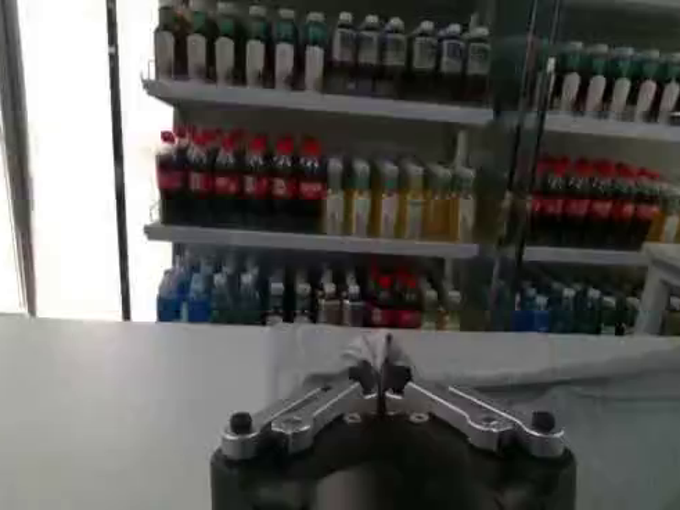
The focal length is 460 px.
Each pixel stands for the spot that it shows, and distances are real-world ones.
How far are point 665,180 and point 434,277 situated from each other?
74.7cm

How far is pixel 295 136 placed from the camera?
1.381 metres

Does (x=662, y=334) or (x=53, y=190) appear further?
(x=53, y=190)

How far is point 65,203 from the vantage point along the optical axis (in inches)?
69.63

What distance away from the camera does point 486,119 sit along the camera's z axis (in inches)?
47.03

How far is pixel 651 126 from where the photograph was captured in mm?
1217

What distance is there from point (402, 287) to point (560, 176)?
0.535 m

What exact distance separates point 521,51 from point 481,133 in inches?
15.93

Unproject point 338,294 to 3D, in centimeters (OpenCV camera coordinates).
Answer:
(-0.3, 11.0, 127.7)

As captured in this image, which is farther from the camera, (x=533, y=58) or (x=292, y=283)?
(x=292, y=283)

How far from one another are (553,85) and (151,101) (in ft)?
4.335

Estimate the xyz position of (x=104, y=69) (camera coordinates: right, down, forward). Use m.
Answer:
(-0.849, -0.667, 1.654)

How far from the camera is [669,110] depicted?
1.252 m

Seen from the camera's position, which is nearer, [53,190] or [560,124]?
[560,124]

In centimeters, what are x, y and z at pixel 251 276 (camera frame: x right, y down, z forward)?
(-24.0, 5.9, 124.8)

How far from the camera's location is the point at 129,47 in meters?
1.611

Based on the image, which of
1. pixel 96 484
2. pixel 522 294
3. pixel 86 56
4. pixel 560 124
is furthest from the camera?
pixel 86 56

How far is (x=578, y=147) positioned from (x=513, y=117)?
579 mm

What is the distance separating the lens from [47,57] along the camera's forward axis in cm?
163.7

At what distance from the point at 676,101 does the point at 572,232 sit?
46.3cm

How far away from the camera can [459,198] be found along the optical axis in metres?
1.234

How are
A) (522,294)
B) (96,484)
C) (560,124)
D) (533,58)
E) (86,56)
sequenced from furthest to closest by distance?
1. (86,56)
2. (522,294)
3. (560,124)
4. (533,58)
5. (96,484)

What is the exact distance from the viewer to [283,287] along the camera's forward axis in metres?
1.283
